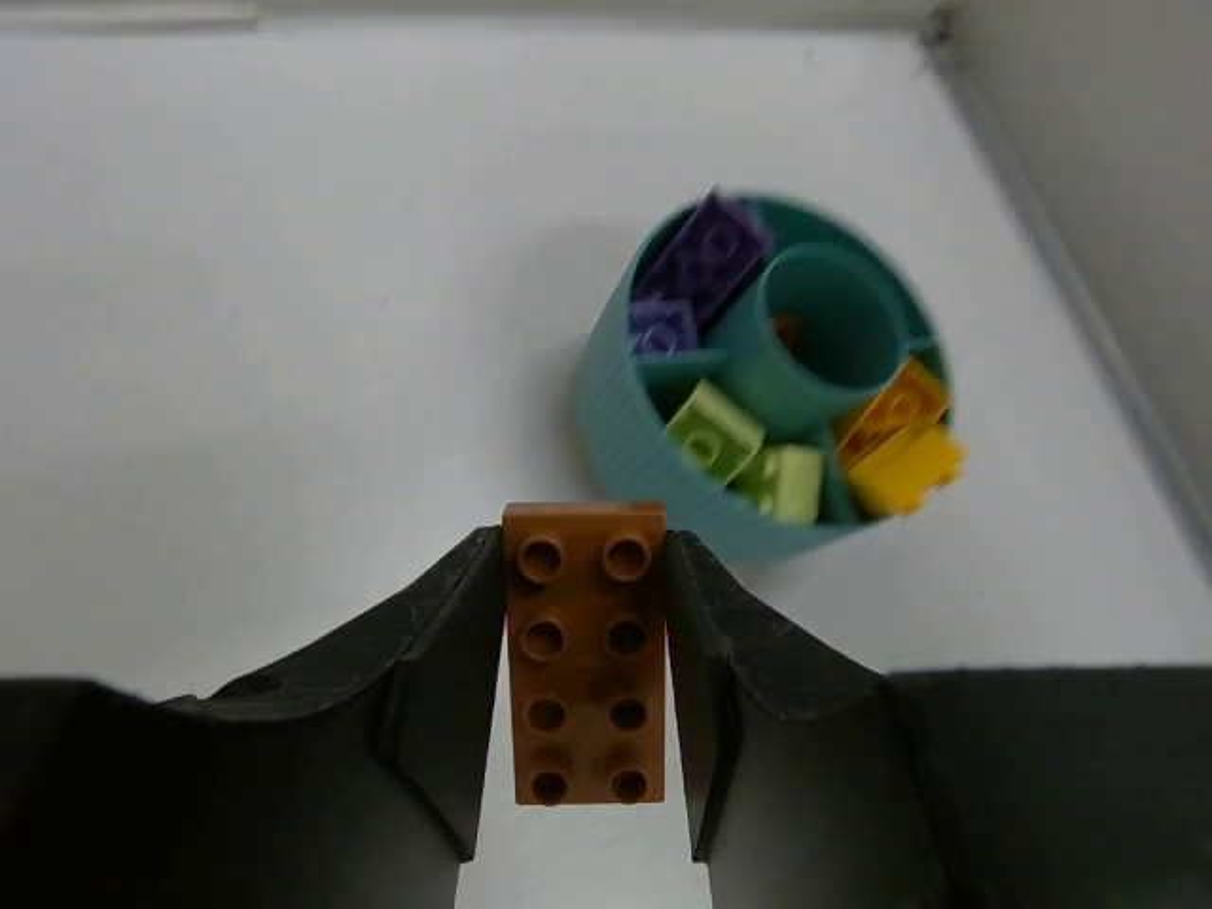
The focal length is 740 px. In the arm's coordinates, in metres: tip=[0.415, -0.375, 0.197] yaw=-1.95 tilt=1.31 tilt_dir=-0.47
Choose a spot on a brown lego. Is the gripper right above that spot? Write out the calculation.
Brown lego: pixel (588, 563)
Where the gripper would land: (582, 545)
Gap right in the image ≈ -0.001 m
Gap up in the image ≈ -0.005 m
Image right, in the arm's axes = (cos(yaw), sin(yaw)) = (cos(-1.95), sin(-1.95)) = (-0.370, -0.929)
Image up, in the arm's axes = (-sin(yaw), cos(yaw)) = (0.929, -0.370)
Move = gap right × image right + gap up × image up = -0.001 × (-0.370, -0.929) + (-0.005) × (0.929, -0.370) = (-0.004, 0.003) m
New position = tip + move = (0.415, -0.375) + (-0.004, 0.003) = (0.411, -0.372) m
Length of the move = √((-0.004)² + 0.003²) = 0.005 m
Lined up (within 0.02 m)? 0.005 < 0.02, so yes
